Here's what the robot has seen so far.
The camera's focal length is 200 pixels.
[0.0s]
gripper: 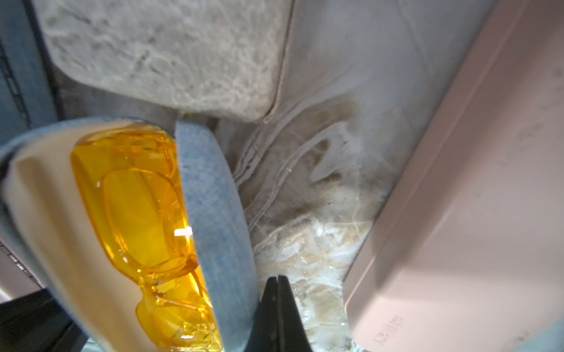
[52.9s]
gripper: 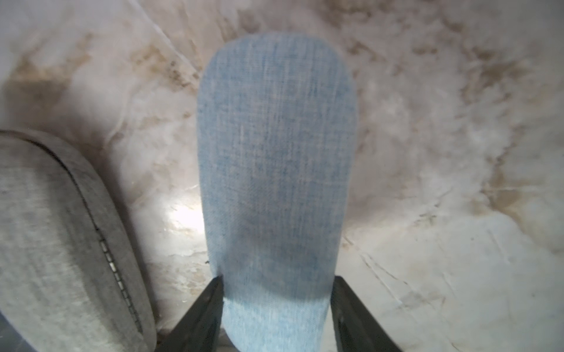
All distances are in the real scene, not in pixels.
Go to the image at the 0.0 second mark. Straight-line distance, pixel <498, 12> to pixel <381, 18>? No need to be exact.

3 cm

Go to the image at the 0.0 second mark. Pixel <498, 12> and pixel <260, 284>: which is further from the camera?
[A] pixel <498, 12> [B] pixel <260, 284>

[B] pixel <260, 284>

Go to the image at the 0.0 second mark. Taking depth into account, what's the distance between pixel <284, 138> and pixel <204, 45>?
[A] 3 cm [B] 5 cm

[B] 5 cm

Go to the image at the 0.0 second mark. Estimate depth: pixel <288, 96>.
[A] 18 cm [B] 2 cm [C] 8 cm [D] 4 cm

[C] 8 cm

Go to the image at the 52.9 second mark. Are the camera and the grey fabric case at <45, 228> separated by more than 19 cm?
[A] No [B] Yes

[A] No

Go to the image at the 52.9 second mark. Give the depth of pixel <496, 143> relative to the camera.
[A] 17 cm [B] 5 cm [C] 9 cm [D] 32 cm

[C] 9 cm

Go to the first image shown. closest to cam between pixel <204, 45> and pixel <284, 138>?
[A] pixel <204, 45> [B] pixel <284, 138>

[A] pixel <204, 45>

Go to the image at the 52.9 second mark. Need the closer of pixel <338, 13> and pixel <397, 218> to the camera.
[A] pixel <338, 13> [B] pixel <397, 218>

[A] pixel <338, 13>

